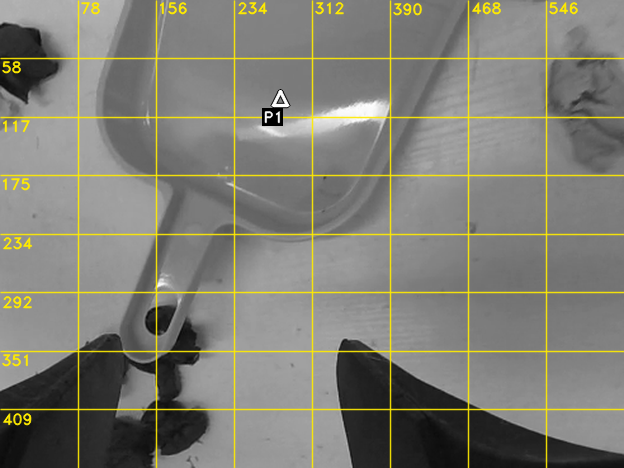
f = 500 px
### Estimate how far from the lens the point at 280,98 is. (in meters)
Around 0.230 meters

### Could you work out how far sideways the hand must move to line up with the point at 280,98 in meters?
Right: 0.022 meters

